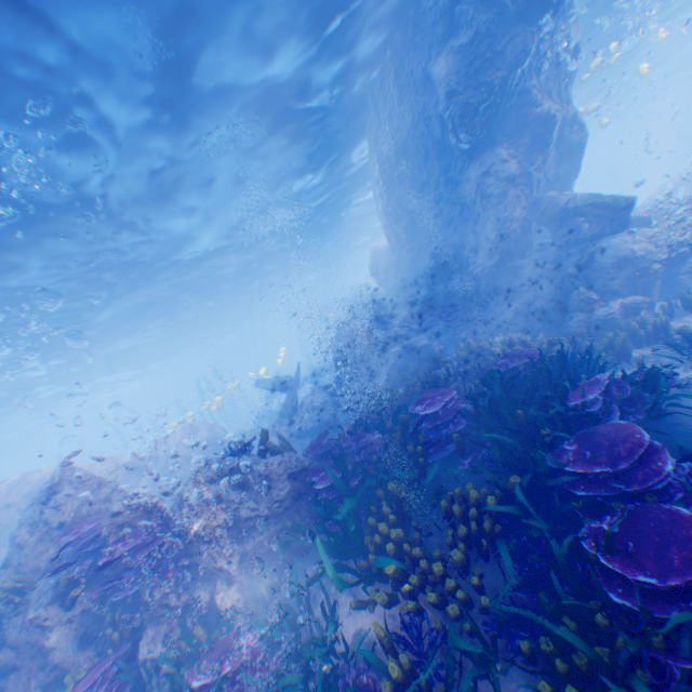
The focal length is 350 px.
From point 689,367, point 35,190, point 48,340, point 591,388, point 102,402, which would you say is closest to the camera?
point 591,388

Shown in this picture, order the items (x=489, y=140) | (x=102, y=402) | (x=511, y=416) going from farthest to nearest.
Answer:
(x=102, y=402) > (x=489, y=140) > (x=511, y=416)

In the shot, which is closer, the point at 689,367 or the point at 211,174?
the point at 689,367

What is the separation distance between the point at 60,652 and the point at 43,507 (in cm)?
356

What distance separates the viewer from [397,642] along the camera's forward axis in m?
4.08

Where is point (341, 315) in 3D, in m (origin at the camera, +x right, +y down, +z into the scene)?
(-0.74, -4.68, 52.59)

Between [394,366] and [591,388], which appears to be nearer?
[591,388]

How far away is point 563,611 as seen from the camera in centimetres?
350

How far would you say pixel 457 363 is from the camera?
37.6ft

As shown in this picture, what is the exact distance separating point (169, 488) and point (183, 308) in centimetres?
1885

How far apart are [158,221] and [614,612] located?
18.4 meters

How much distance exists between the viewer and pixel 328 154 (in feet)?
57.0

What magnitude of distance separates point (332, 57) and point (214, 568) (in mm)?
14683

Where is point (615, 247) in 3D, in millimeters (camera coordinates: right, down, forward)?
(8443, -3096, 10828)

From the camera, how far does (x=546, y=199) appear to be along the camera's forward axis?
39.9 feet

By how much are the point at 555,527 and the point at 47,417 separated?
57753 millimetres

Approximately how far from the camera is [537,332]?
1202 cm

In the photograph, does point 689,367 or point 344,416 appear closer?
point 689,367

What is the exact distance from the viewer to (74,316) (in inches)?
801

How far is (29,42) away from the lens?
23.5 feet

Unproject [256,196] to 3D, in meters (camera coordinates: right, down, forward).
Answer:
(-4.58, -7.70, 17.78)

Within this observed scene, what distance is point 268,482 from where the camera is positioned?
640 centimetres

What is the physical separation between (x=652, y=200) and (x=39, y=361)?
134 feet
